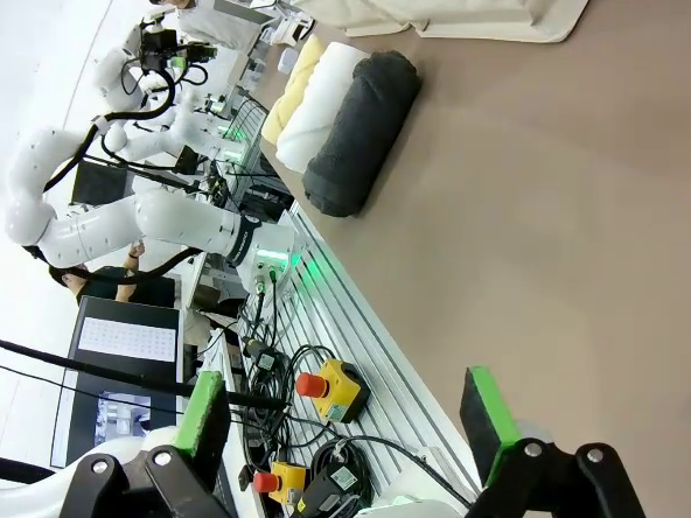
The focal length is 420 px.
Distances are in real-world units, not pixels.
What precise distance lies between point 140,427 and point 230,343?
16.11 inches

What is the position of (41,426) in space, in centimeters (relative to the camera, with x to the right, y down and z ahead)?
(-211.6, 114.1, 222.0)

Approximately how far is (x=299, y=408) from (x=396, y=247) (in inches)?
19.65

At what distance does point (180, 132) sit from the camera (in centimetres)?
208.1

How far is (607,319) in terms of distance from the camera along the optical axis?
0.226 metres

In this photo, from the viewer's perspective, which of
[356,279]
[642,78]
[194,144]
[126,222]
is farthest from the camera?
[194,144]

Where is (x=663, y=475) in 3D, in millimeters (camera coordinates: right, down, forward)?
(174, 118, 161)

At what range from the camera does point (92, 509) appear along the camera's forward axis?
0.074m

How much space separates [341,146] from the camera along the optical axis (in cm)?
47.8

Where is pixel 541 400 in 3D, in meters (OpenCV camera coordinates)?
(0.130, 0.094, 0.250)

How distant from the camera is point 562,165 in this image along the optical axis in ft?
0.935

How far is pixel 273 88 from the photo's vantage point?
2151mm

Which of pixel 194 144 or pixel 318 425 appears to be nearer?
pixel 318 425

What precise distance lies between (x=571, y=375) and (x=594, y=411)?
0.030m

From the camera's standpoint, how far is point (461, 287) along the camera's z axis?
13.58 inches

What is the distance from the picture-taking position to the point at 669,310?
19.1 cm

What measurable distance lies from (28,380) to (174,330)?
2.172 metres

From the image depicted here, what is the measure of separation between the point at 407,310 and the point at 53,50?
197.81 inches

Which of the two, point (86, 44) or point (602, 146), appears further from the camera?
point (86, 44)

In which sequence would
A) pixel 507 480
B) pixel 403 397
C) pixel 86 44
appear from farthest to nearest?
pixel 86 44
pixel 403 397
pixel 507 480

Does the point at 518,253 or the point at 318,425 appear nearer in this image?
the point at 518,253

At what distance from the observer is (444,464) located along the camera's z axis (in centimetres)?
46.6

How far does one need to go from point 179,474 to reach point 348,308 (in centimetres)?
68.3
